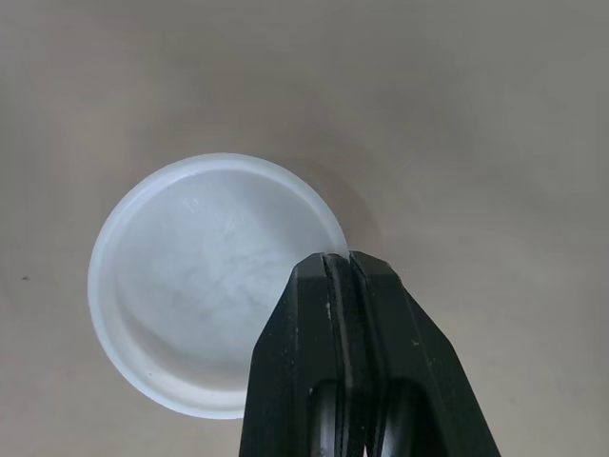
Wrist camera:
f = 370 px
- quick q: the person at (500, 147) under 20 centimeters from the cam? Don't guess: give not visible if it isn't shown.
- not visible
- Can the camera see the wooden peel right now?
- nope
